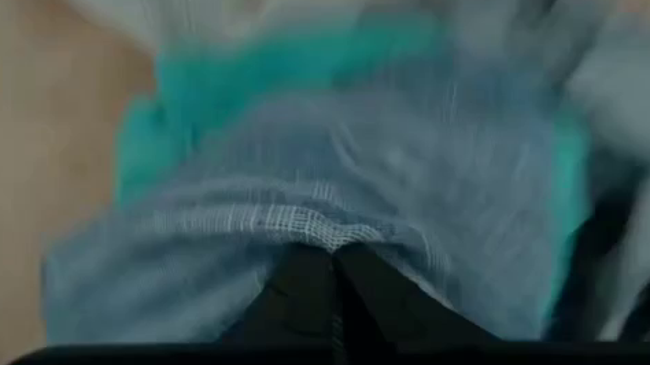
Query: How much distance separates the camera from the point at (82, 183)? Round it. Don't use digits.
Result: thirty-five centimetres
Query: is the point at (56, 50) more distant from the lens than the point at (303, 280)
Result: yes
Query: What's the z-distance of the point at (10, 8) from the camera? Round it. Don't use digits.
Result: thirty-five centimetres
Query: The point at (37, 224) is how far from the camera? Round it. Don't use digits.
Result: thirty-three centimetres
Query: Which has the larger depth value, the point at (277, 340) or the point at (37, 85)?
Result: the point at (37, 85)
